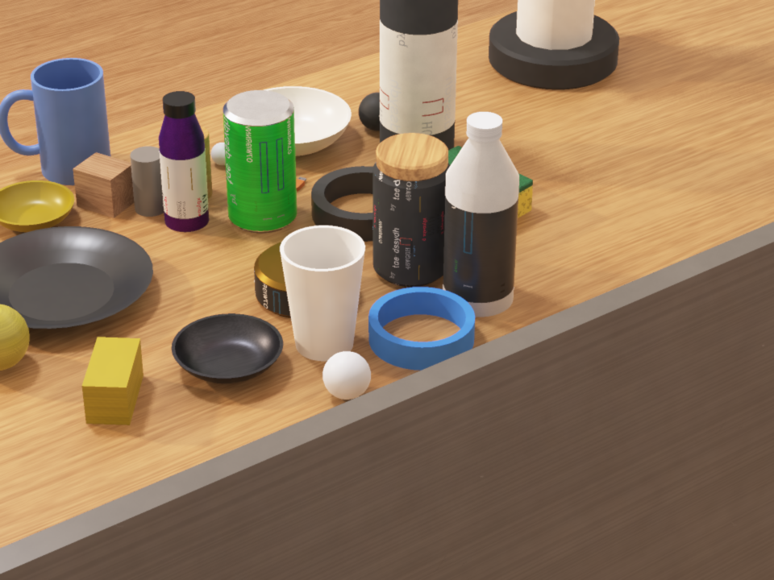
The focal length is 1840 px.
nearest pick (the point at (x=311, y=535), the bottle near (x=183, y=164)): the point at (x=311, y=535)
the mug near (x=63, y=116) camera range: 5.8 ft
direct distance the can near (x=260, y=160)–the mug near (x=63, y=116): 0.7 ft
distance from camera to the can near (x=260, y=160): 5.5 ft
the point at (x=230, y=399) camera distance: 5.0 ft
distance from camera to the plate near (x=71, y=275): 5.5 ft
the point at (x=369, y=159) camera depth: 6.1 ft
